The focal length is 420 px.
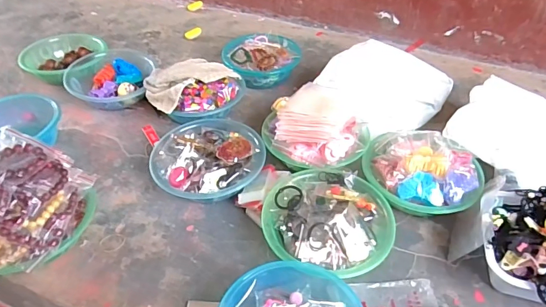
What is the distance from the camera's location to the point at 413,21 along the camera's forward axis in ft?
4.51

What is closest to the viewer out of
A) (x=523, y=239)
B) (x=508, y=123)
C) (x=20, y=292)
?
(x=523, y=239)

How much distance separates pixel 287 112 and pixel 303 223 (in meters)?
0.25

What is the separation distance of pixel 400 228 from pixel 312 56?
0.70 metres

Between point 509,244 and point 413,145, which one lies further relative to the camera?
point 413,145

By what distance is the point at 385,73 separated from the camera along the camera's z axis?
1.14 metres

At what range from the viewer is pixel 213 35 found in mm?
1515

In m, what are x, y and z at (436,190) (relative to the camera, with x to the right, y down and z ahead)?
(0.314, 0.071, 0.803)

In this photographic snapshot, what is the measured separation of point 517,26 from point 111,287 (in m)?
1.29

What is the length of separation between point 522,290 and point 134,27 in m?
1.38

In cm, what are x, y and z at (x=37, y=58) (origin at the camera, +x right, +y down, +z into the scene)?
(-68.6, -27.7, 122.1)

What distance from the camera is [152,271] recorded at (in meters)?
0.76

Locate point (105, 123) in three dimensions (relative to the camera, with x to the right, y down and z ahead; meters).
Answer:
(-0.429, -0.076, 1.071)

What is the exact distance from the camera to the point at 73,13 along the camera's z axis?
1.58 metres

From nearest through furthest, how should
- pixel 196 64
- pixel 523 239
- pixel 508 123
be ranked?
1. pixel 523 239
2. pixel 508 123
3. pixel 196 64

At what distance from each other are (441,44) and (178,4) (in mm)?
1002

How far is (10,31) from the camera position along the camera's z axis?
4.750ft

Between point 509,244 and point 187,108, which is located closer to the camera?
point 509,244

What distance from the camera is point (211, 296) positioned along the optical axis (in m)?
0.73

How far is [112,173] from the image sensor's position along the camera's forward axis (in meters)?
0.94

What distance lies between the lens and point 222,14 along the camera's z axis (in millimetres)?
1598

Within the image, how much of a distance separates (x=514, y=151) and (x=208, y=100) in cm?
71.3
